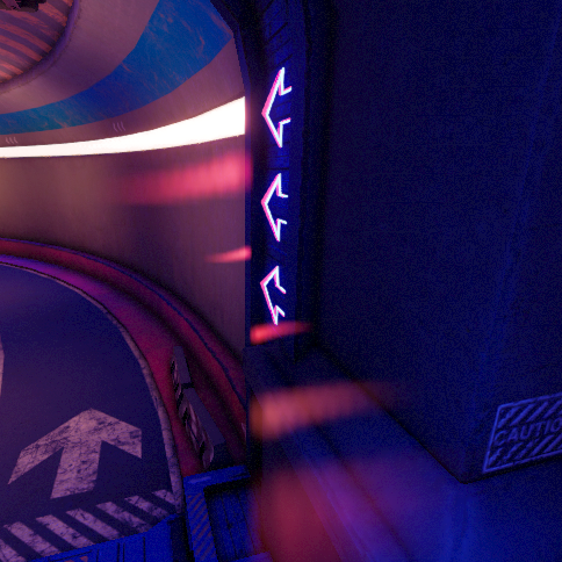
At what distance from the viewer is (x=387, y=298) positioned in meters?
3.56

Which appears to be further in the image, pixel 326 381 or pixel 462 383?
pixel 326 381

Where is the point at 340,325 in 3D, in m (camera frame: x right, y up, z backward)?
(0.68, -0.53, -4.42)

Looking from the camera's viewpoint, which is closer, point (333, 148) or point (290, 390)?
point (333, 148)

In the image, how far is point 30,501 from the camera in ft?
25.1

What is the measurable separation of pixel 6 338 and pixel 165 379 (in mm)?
8367

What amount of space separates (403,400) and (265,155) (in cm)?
449

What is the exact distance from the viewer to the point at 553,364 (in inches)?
111

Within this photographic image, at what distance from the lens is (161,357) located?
45.2 ft

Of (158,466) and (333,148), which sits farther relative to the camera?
(158,466)

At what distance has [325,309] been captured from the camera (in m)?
4.75

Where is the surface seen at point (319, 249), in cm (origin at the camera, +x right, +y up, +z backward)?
(47, 40, -478)

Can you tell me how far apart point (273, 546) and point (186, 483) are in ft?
8.10

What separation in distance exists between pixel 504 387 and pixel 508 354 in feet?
0.85

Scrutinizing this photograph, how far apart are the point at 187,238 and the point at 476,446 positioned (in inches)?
510

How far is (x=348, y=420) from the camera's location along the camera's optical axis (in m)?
3.95

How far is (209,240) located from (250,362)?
735 centimetres

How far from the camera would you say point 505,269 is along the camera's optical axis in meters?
2.43

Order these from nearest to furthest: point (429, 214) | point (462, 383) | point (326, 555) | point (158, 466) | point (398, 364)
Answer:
point (462, 383), point (429, 214), point (398, 364), point (326, 555), point (158, 466)

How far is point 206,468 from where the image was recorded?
8.48 m

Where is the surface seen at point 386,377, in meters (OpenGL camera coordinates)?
(1.00, -0.94, -3.67)

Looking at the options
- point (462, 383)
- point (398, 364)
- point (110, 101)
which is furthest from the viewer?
point (110, 101)

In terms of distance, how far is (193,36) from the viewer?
843 cm
